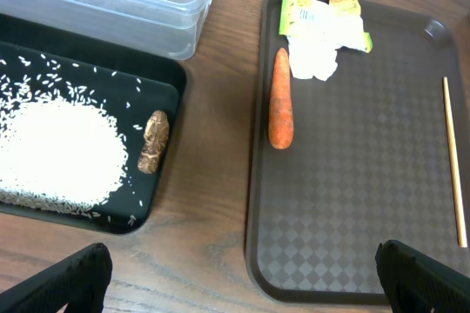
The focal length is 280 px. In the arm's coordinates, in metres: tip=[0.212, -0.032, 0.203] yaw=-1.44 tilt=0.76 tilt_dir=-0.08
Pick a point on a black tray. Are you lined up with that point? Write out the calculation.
Black tray: pixel (350, 191)
Where the gripper would land if it went straight down: (202, 244)
Gap right in the picture ≈ 0.175 m
Gap up in the picture ≈ 0.062 m
Picture right, in the arm's axes = (cos(yaw), sin(yaw)) = (cos(-1.44), sin(-1.44)) = (0.130, -0.991)
Picture up, in the arm's axes = (-sin(yaw), cos(yaw)) = (0.991, 0.130)
Move = gap right · picture right + gap up · picture up = 0.175 · (0.130, -0.991) + 0.062 · (0.991, 0.130) = (0.084, -0.165) m
New position = tip + move = (0.212, -0.032) + (0.084, -0.165) = (0.296, -0.197) m
Distance to move = √(0.084² + (-0.165)²) = 0.185 m
Lined up (within 0.02 m)? 0.185 ≥ 0.02, so no
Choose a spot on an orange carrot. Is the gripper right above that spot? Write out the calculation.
Orange carrot: pixel (280, 125)
Where the gripper would land if it went straight down: (202, 244)
Gap right in the picture ≈ 0.078 m
Gap up in the picture ≈ 0.128 m
Picture right, in the arm's axes = (cos(yaw), sin(yaw)) = (cos(-1.44), sin(-1.44)) = (0.130, -0.991)
Picture up, in the arm's axes = (-sin(yaw), cos(yaw)) = (0.991, 0.130)
Move = gap right · picture right + gap up · picture up = 0.078 · (0.130, -0.991) + 0.128 · (0.991, 0.130) = (0.137, -0.061) m
New position = tip + move = (0.212, -0.032) + (0.137, -0.061) = (0.349, -0.093) m
Distance to move = √(0.137² + (-0.061)²) = 0.150 m
Lined up (within 0.02 m)? 0.150 ≥ 0.02, so no
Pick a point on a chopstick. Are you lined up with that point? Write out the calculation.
Chopstick: pixel (460, 217)
Where the gripper would land if it went straight down: (202, 244)
Gap right in the picture ≈ 0.327 m
Gap up in the picture ≈ 0.033 m
Picture right, in the arm's axes = (cos(yaw), sin(yaw)) = (cos(-1.44), sin(-1.44)) = (0.130, -0.991)
Picture up, in the arm's axes = (-sin(yaw), cos(yaw)) = (0.991, 0.130)
Move = gap right · picture right + gap up · picture up = 0.327 · (0.130, -0.991) + 0.033 · (0.991, 0.130) = (0.075, -0.320) m
New position = tip + move = (0.212, -0.032) + (0.075, -0.320) = (0.287, -0.352) m
Distance to move = √(0.075² + (-0.320)²) = 0.329 m
Lined up (within 0.02 m)? 0.329 ≥ 0.02, so no
